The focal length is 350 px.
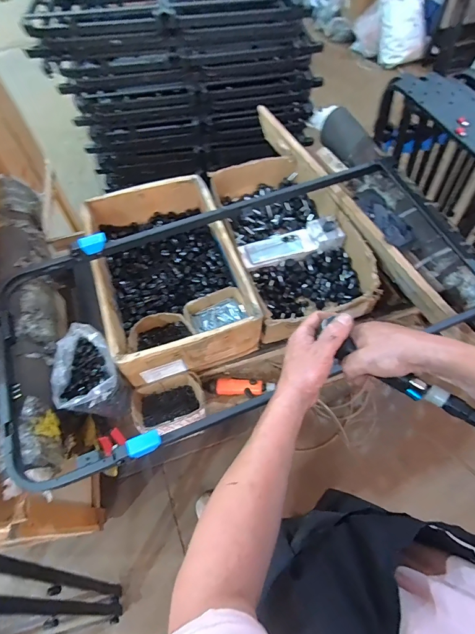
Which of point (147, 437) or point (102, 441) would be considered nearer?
point (147, 437)

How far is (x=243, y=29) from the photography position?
1.431 metres

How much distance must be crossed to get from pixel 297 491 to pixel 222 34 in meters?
1.896

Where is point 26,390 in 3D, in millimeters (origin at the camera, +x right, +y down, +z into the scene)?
(-434, 151, 721)

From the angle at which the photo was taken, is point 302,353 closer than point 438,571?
No

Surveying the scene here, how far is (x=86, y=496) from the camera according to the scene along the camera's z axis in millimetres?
1249

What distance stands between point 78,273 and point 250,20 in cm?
123.7

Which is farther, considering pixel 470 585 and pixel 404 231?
pixel 404 231

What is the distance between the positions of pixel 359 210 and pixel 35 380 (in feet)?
2.951

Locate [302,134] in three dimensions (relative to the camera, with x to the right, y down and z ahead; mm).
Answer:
(319, -903, 1727)

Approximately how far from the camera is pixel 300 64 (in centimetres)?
149.2

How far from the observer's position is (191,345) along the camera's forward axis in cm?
77.7

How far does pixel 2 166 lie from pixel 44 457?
85.5 centimetres

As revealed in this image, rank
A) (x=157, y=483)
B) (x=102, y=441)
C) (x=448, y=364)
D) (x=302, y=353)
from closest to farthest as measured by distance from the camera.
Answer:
(x=448, y=364), (x=302, y=353), (x=102, y=441), (x=157, y=483)

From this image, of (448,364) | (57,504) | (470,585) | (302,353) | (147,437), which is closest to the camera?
(470,585)

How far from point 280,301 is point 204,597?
2.452ft

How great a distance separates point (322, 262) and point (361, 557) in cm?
79.7

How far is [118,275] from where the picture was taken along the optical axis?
101.7cm

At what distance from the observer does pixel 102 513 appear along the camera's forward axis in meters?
1.270

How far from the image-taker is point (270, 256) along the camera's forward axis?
40.29 inches

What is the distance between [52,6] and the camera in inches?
58.52

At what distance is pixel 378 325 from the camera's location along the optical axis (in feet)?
1.521

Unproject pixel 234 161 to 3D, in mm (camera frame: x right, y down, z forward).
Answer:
(-17, -763, 1714)
